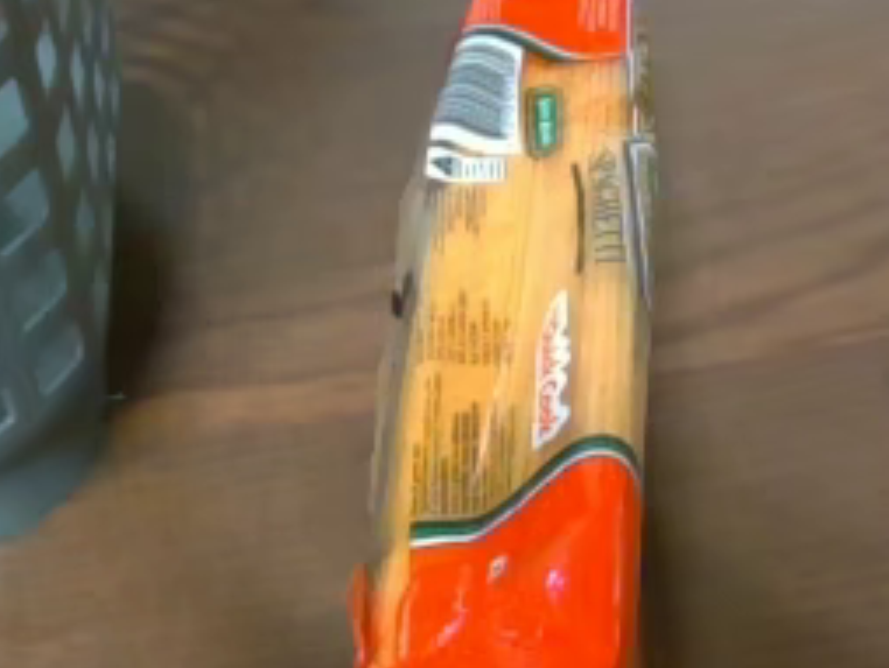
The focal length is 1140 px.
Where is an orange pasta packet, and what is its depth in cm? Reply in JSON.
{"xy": [495, 596], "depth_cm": 19.8}
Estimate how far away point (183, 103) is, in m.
0.467
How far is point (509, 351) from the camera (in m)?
0.260
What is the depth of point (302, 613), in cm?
27.0
